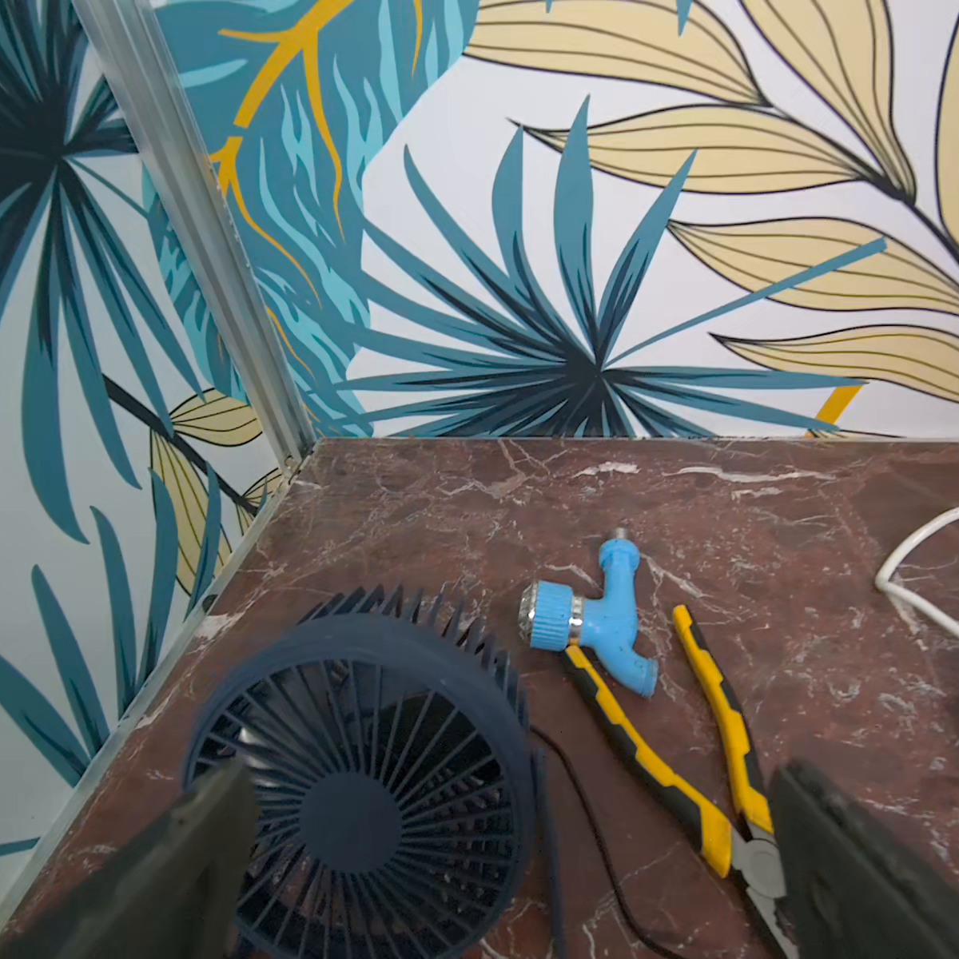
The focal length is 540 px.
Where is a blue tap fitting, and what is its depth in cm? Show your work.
Position in the image: (561, 617)
Edge pixels: (521, 630), (636, 612)
Size in pixels = sqrt((636 - 521)^2 + (630 - 612)^2) = 116 px
True size: about 7.2 cm
Depth = focal length * true size / size in pixels = 540 * 7.2 / 116 = 33.5 cm
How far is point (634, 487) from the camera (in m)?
0.438
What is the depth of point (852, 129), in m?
0.356
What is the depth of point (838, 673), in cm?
30.8
